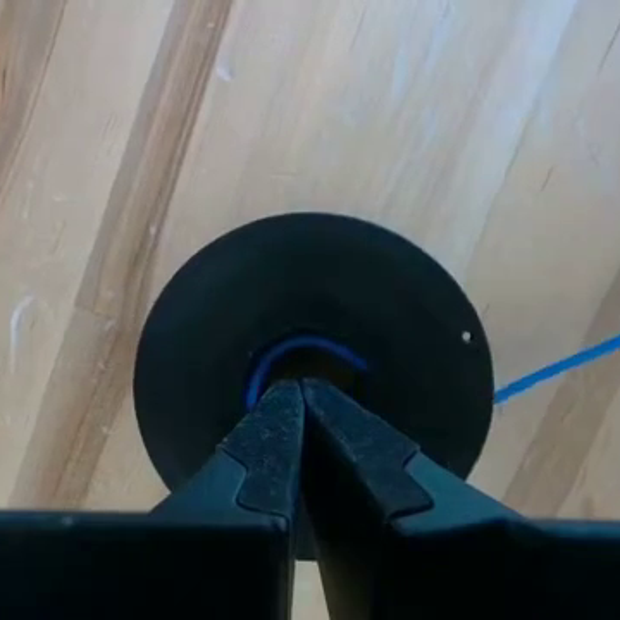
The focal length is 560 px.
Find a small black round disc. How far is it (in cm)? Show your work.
Location: (193, 372)
Edge pixels: (137, 355), (486, 341)
Span in the image = sqrt((486 - 137)^2 + (355 - 341)^2) = 349 px
True span: about 8.1 cm
Depth = focal length * true span / span in the image = 560 * 8.1 / 349 = 13.0 cm
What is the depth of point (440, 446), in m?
0.128
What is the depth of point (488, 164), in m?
0.128
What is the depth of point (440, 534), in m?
0.044
